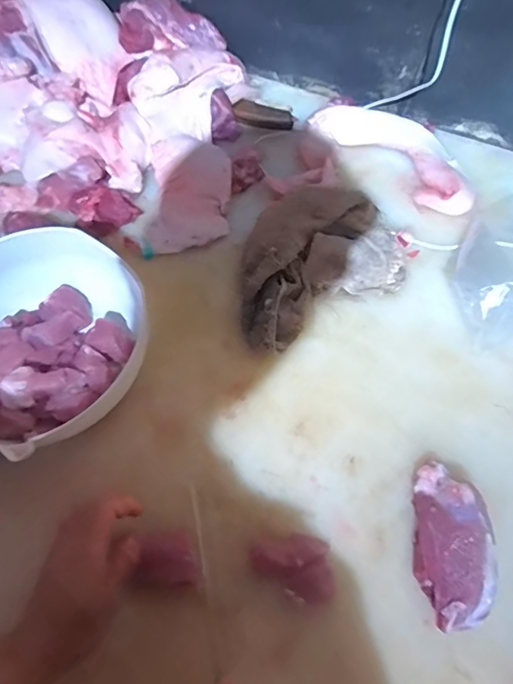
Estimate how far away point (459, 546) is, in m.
0.45
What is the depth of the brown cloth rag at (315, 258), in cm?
57.8
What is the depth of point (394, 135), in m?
0.65
